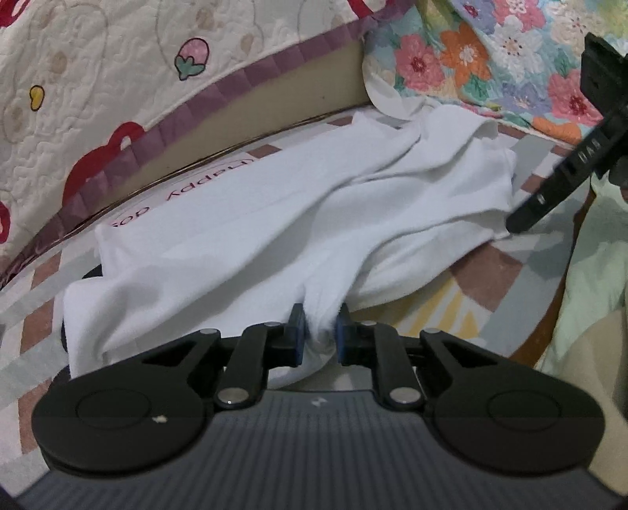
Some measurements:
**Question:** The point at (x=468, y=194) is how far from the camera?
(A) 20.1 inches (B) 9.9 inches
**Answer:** B

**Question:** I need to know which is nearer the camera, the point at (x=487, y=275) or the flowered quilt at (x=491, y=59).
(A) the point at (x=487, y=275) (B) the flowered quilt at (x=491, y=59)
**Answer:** A

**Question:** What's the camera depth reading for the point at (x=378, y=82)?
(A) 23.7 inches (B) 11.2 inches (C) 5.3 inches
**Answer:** A

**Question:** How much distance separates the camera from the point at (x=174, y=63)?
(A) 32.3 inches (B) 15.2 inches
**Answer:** B

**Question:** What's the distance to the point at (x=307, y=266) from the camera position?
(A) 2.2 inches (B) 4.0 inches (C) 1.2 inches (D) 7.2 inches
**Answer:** D

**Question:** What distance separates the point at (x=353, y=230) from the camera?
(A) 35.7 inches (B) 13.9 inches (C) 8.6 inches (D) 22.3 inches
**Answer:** C

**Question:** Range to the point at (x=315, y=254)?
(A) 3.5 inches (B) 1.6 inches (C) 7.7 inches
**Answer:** C

